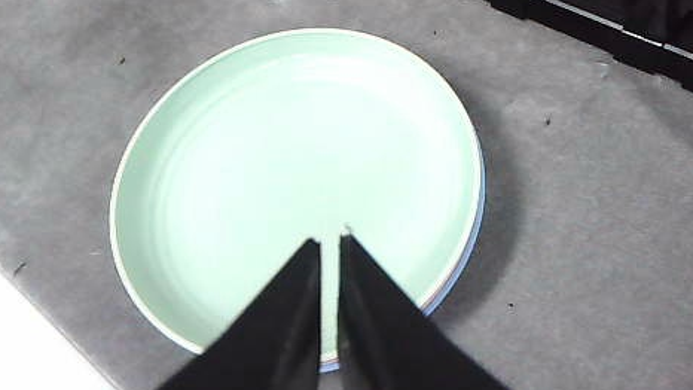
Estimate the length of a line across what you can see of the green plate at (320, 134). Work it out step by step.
Actual size ≈ 20.7 cm
Edges: (118, 169), (479, 219)
Size in pixels = sqrt((479 - 118)^2 + (219 - 169)^2) = 364 px
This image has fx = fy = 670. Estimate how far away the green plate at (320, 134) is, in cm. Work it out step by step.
Distance from the camera = focal length * actual size / size in pixels = 670 * 20.7 / 364 = 38.1 cm
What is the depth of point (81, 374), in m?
0.372
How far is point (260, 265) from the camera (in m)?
0.372
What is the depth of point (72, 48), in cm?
51.4
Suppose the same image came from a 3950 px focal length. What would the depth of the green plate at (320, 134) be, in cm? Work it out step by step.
Distance from the camera = focal length * actual size / size in pixels = 3950 * 20.7 / 364 = 224.6 cm
